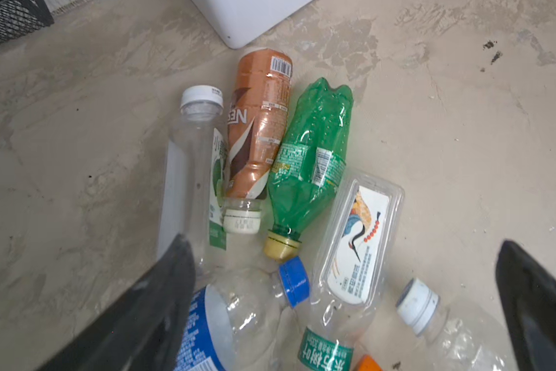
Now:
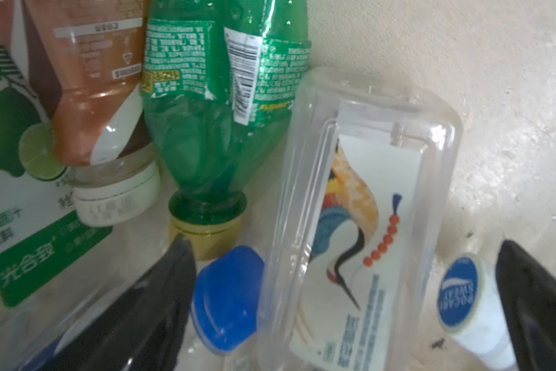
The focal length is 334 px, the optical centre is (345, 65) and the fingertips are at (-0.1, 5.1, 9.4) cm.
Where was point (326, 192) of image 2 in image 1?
[351, 209]
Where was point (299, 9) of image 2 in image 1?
[345, 147]
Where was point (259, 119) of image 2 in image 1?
[324, 185]
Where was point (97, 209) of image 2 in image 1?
[239, 222]
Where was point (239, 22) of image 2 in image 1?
[323, 145]
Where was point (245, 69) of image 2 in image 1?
[323, 163]
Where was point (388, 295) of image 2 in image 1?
[372, 256]
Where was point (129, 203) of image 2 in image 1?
[251, 224]
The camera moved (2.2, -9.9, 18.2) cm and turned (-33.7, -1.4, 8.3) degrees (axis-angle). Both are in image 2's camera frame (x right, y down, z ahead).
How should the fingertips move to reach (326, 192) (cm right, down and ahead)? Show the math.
In image 1: (351, 209)
Lens distortion: small, but non-square pixels can throw off triangulation
Depth ≈ 10.4 cm
Right of the camera ≈ -0.6 cm
Down from the camera ≈ 3.7 cm
From the fingertips = (right, down, depth) − fingertips = (-0.6, 3.7, 10.4) − (-0.1, 5.1, 9.4) = (-0.5, -1.4, 1.0) cm
Would closing now pinch that exact spot? no
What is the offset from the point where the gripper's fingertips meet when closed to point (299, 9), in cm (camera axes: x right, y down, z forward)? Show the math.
In image 1: (345, 147)
Lens distortion: small, but non-square pixels can throw off triangulation
Depth ≈ 12.9 cm
Right of the camera ≈ -1.7 cm
Down from the camera ≈ -2.0 cm
From the fingertips = (right, down, depth) − fingertips = (-1.7, -2.0, 12.9) − (-0.1, 5.1, 9.4) = (-1.6, -7.1, 3.5) cm
Would closing now pinch that exact spot? no
